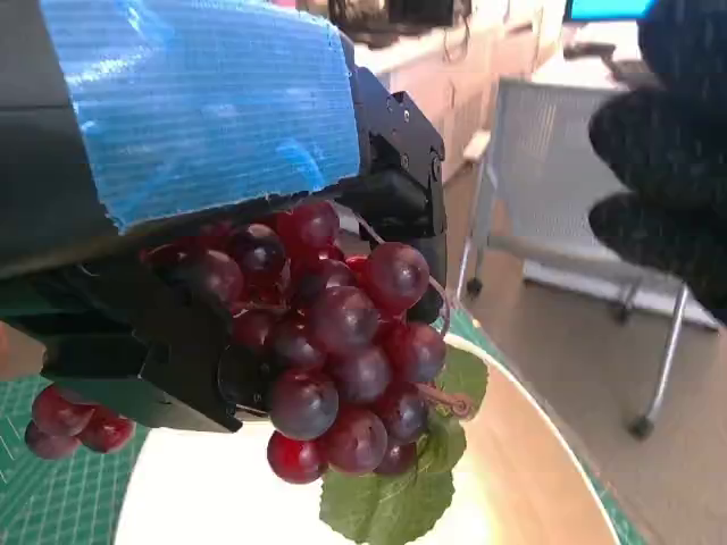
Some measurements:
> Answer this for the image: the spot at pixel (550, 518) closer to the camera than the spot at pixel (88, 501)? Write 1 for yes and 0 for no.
1
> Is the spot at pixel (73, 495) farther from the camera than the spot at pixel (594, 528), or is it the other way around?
The spot at pixel (73, 495)
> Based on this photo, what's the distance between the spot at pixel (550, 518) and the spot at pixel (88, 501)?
11 in
